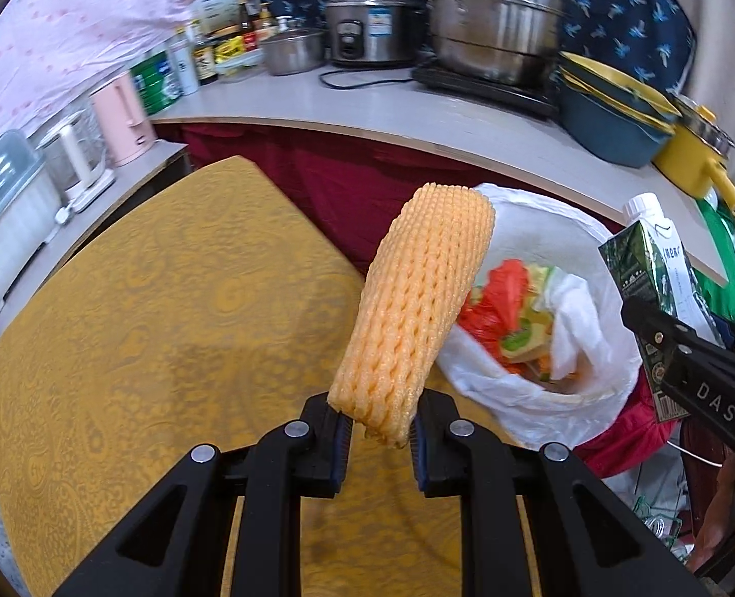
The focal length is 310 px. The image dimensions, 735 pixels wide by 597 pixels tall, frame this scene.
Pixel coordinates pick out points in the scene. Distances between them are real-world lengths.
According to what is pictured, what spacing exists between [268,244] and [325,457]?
0.28 metres

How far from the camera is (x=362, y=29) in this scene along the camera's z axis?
20.16 inches

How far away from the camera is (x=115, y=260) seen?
0.33m

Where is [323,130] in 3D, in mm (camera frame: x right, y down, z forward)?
(-70, -259, 432)

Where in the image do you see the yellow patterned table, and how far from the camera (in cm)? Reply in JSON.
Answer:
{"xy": [149, 314], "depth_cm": 27.1}

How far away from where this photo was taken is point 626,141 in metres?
0.30

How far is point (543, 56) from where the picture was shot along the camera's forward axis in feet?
1.20

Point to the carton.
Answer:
(657, 263)

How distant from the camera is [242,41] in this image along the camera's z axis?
695 millimetres

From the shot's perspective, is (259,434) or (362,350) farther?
(259,434)

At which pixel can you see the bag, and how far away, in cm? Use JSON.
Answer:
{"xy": [571, 284], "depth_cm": 29.6}

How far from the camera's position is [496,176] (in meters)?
0.36

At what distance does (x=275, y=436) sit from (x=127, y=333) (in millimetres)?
295

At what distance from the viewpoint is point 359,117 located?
0.42 m

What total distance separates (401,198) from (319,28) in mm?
542

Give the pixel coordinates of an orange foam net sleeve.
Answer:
(418, 304)

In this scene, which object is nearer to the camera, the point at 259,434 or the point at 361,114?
the point at 259,434

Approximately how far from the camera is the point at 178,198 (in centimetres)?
38.9

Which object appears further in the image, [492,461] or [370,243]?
[370,243]

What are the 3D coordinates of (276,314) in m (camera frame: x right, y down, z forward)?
(-0.079, 0.014, 0.264)

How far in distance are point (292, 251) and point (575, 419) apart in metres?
0.30
